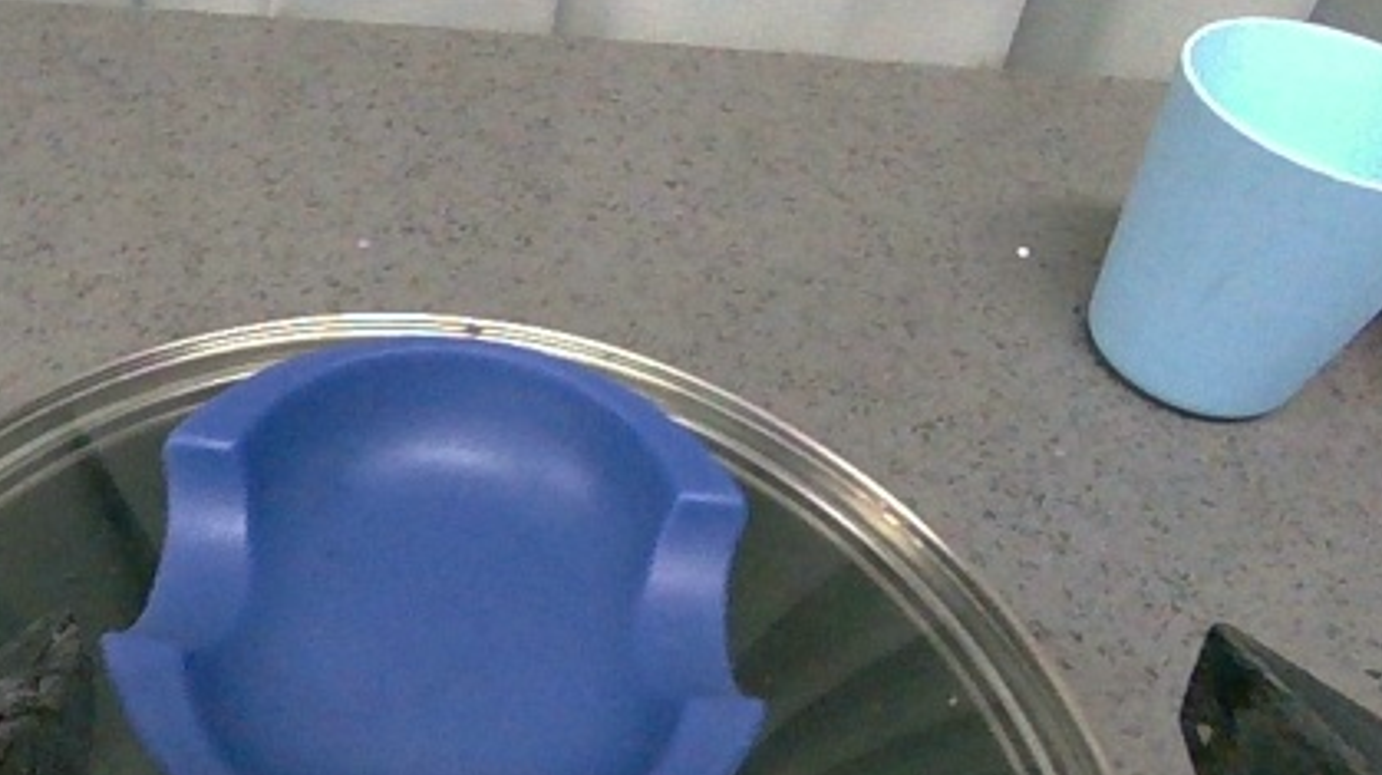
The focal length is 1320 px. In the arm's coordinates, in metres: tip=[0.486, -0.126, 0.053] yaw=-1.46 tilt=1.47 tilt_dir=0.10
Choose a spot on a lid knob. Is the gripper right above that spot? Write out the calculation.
Lid knob: at (430, 624)
Going straight down, the gripper lands at: (619, 767)
Gap right in the picture ≈ -0.016 m
Gap up in the picture ≈ 0.017 m
Picture right, in the arm's axes = (cos(yaw), sin(yaw)) = (cos(-1.46), sin(-1.46)) = (0.111, -0.994)
Picture up, in the arm's axes = (-sin(yaw), cos(yaw)) = (0.994, 0.111)
Move = gap right × picture right + gap up × picture up = -0.016 × (0.111, -0.994) + 0.017 × (0.994, 0.111) = (0.015, 0.018) m
Goal = tip + move = (0.486, -0.126) + (0.015, 0.018) = (0.501, -0.108) m
Length of the move = √(0.015² + 0.018²) = 0.023 m
Lined up (within 0.02 m)? 0.023 ≥ 0.02, so no
